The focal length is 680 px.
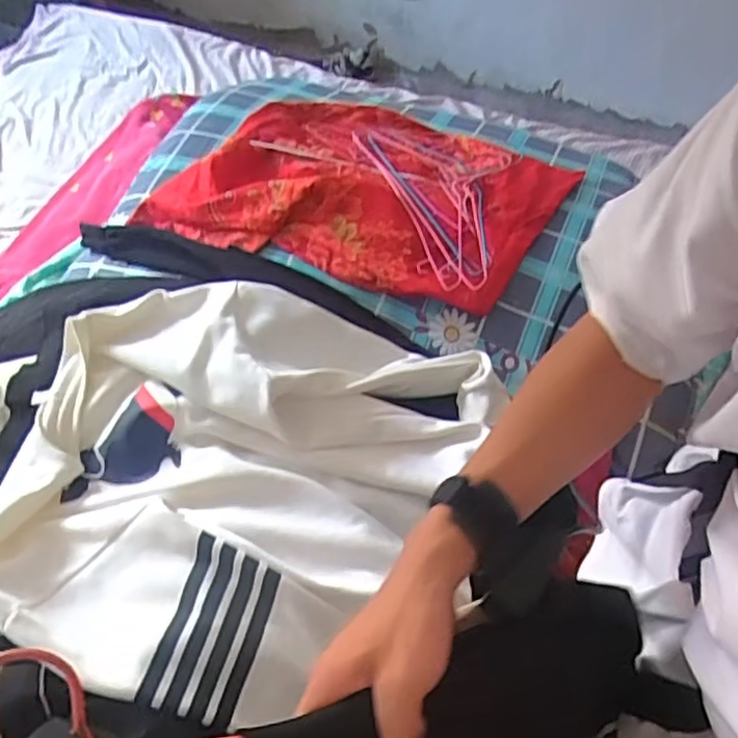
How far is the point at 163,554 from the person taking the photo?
2.385 feet

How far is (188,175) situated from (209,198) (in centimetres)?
11.7

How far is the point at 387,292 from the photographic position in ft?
3.545

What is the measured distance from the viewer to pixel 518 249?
3.670ft

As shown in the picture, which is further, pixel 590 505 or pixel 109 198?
pixel 109 198

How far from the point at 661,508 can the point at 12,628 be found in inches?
24.26

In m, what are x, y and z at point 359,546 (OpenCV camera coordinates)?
(-0.011, 0.198, 0.761)

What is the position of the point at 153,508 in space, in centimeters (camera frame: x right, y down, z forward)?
(-23.0, 14.9, 72.9)

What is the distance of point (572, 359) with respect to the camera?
46.4cm

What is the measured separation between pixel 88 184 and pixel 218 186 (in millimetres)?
512

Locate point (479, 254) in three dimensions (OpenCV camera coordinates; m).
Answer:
(0.179, -0.185, 1.107)

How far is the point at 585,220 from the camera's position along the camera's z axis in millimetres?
1204

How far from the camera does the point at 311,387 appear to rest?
0.850m

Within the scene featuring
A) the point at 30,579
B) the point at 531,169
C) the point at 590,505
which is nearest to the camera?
the point at 590,505

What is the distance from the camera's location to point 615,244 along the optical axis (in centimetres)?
41.1

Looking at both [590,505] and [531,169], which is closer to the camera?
[590,505]

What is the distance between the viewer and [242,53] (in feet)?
6.023

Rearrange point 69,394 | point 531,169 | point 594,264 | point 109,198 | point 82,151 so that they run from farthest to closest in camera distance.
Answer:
1. point 82,151
2. point 109,198
3. point 531,169
4. point 69,394
5. point 594,264

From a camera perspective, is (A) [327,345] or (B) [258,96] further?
(B) [258,96]

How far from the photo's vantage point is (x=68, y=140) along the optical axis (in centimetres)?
168.2

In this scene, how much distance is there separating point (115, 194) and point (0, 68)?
73.7 cm

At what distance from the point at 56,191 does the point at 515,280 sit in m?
1.096

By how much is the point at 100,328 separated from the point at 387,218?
19.16 inches
